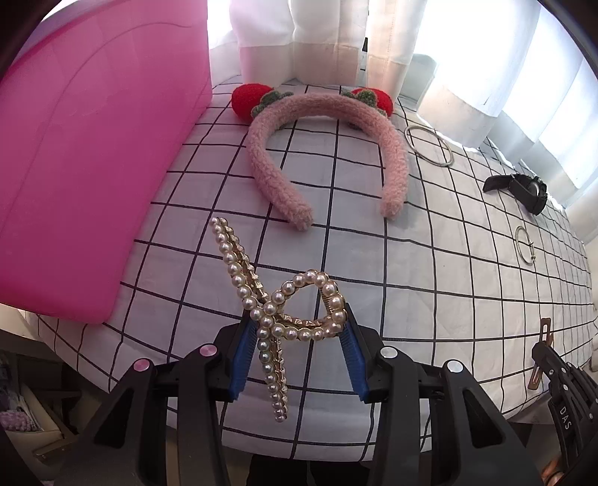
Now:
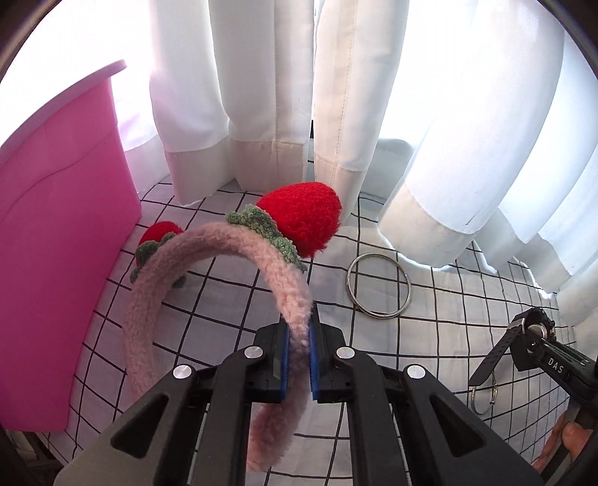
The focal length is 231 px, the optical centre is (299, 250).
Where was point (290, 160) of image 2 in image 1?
[348, 59]
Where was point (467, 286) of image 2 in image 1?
[491, 165]
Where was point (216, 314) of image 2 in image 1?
[309, 150]
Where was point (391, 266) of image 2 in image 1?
[433, 137]
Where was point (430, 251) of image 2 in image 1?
[460, 126]
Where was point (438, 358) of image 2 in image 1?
[484, 204]
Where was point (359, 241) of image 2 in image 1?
[406, 118]
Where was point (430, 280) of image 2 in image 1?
[464, 153]
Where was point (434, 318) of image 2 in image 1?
[473, 176]
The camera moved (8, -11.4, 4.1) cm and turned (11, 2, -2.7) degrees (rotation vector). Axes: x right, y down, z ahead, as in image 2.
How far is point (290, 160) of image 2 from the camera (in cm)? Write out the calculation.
In image 1: (348, 59)
Lens distortion: too large to triangulate
Estimated depth: about 24.1 cm
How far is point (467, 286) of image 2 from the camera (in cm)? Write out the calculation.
In image 1: (491, 165)
Lens distortion: too large to triangulate
Estimated depth: about 23.5 cm
